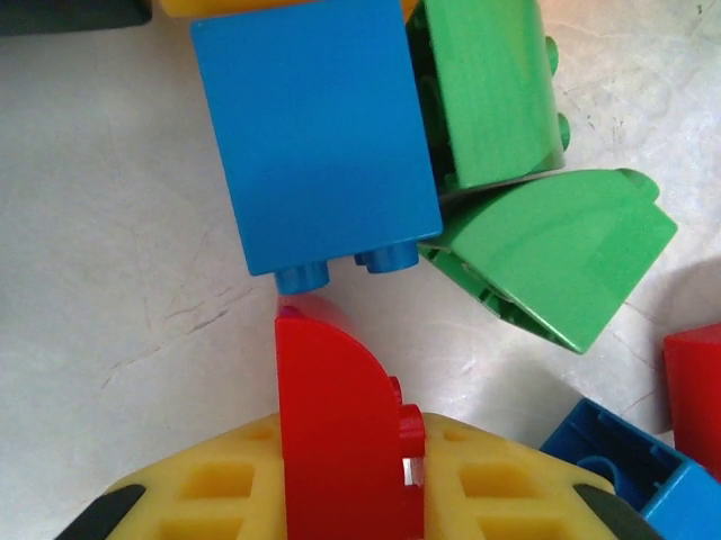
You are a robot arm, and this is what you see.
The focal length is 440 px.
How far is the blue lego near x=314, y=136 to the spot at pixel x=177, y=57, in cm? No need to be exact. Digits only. 5
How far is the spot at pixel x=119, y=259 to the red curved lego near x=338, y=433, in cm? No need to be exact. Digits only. 6
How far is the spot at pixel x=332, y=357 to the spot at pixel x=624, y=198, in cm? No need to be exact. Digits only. 6
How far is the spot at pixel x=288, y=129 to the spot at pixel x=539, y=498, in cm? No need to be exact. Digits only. 6
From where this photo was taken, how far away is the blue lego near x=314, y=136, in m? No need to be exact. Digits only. 0.07
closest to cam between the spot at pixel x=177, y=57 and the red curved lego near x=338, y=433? red curved lego near x=338, y=433
